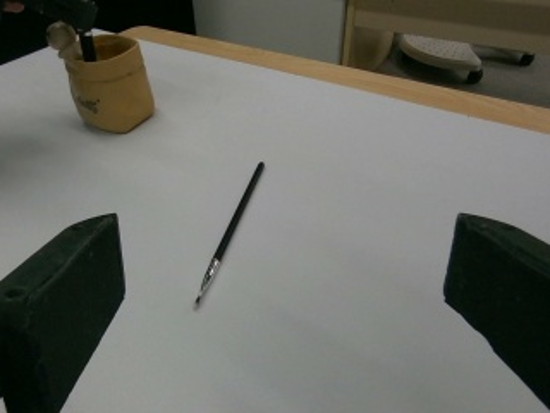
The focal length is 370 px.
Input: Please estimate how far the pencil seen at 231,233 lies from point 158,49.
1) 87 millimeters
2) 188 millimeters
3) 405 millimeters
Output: 3
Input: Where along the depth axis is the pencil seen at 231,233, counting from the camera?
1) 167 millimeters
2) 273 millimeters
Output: 2
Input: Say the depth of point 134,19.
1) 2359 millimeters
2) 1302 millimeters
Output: 2
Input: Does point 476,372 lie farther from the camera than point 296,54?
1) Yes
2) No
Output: 2
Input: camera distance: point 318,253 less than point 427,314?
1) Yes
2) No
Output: 2
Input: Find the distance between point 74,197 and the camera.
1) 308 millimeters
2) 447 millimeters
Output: 1
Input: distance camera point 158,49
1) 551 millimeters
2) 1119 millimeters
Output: 1
